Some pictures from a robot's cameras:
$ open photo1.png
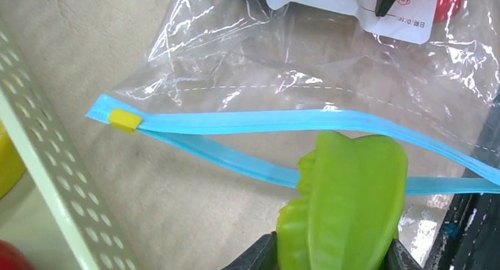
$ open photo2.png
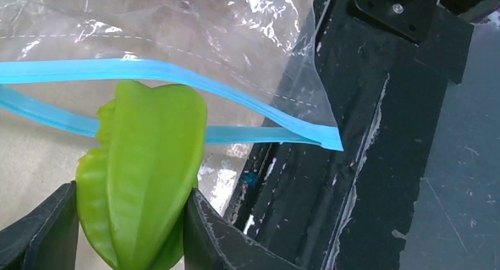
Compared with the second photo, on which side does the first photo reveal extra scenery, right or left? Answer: left
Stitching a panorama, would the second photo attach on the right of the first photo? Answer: yes
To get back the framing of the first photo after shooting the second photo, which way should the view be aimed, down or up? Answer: up
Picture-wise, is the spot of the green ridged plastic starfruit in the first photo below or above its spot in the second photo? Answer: below
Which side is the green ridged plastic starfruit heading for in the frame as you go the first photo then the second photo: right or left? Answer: left
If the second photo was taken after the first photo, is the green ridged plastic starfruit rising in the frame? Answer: yes
